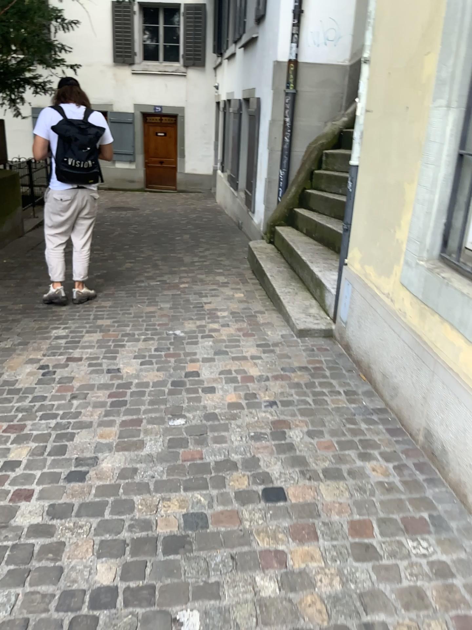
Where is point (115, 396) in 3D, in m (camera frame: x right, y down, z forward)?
(-0.64, 0.47, 2.83)

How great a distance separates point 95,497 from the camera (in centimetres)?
204

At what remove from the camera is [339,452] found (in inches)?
90.4

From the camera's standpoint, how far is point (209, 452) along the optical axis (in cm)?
232

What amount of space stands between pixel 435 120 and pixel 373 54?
0.87 m

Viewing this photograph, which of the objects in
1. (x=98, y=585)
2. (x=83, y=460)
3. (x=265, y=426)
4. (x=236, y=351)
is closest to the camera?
(x=98, y=585)

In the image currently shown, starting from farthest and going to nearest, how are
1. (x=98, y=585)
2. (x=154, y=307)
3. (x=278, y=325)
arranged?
(x=154, y=307) > (x=278, y=325) > (x=98, y=585)

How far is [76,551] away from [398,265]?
75.0 inches

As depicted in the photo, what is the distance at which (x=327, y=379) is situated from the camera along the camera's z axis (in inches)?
119

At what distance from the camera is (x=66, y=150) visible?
3.94 m

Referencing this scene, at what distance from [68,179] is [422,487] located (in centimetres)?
333

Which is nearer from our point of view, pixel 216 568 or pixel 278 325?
pixel 216 568

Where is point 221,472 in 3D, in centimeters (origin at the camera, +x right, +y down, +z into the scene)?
(-6, 68, 218)

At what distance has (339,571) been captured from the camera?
166 cm

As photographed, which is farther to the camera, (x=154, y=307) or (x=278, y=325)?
(x=154, y=307)

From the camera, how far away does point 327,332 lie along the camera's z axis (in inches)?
145

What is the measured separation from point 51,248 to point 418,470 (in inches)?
137

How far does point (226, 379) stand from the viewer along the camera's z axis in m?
3.04

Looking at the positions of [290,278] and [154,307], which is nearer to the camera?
[154,307]

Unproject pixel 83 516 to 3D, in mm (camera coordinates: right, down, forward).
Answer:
(-557, 766, 1931)

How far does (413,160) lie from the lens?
2.49 meters

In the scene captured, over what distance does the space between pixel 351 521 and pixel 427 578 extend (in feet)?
1.02

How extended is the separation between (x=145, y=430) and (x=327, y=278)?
217 cm
